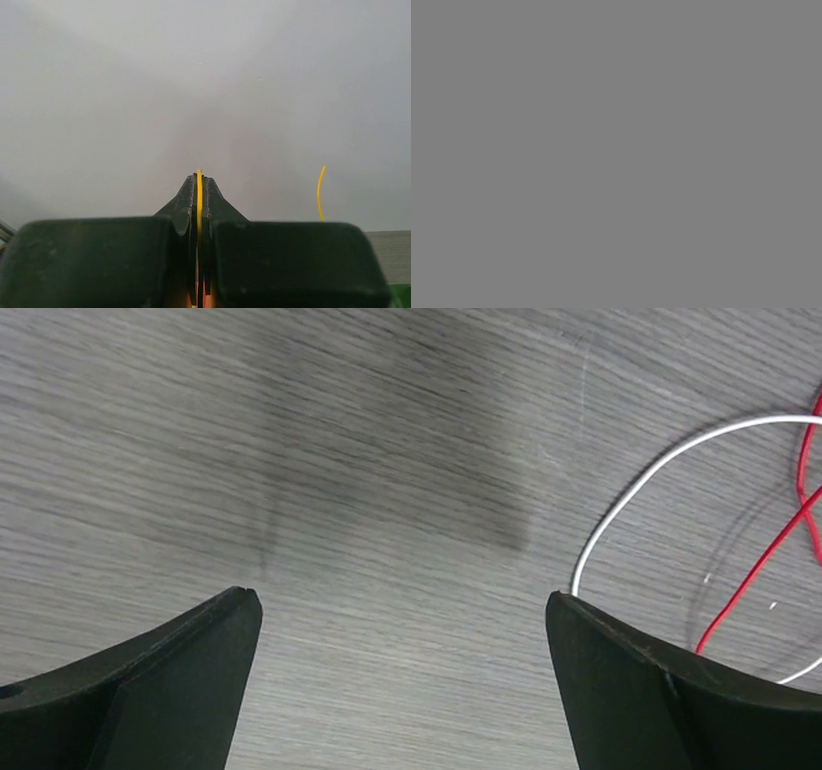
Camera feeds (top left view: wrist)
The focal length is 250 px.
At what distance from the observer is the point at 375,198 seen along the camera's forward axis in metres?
0.476

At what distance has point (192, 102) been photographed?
1.210ft

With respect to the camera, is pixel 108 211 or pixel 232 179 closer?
pixel 232 179

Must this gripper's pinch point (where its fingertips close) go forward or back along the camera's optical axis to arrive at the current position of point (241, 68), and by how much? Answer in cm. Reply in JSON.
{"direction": "forward", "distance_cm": 17.8}

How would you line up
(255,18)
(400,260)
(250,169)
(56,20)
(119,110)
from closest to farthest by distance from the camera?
(255,18) < (56,20) < (119,110) < (250,169) < (400,260)

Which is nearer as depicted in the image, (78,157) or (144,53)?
(144,53)

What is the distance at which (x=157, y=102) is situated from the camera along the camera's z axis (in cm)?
37.3

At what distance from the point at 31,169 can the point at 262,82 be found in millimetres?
481

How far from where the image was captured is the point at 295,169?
443 mm

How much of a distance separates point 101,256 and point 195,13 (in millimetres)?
311

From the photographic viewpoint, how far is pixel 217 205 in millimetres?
97

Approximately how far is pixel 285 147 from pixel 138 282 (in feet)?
1.334

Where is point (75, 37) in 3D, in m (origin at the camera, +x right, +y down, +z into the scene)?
(-0.168, -0.149, 0.319)

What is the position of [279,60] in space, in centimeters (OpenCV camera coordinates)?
(9.1, -11.8, 31.6)

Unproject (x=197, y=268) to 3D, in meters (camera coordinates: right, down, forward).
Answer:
(-0.003, 0.034, 0.074)

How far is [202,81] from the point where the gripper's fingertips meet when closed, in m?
0.228

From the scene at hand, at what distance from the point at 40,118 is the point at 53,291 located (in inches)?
18.51

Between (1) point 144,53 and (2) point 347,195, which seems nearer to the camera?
(1) point 144,53

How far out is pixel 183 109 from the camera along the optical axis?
1.240ft

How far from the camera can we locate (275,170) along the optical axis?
0.449 m

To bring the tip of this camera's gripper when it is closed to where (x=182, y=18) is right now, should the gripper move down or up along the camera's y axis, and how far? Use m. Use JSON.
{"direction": "up", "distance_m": 0.177}

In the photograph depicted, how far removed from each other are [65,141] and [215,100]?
283 mm

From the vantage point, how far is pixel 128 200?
0.551 m

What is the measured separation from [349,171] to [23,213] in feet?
2.452

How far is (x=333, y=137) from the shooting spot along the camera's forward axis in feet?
1.276

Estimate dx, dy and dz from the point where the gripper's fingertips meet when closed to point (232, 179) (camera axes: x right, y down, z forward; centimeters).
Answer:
(5.2, 3.0, 32.5)

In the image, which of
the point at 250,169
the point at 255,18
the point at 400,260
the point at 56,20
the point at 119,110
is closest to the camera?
the point at 255,18
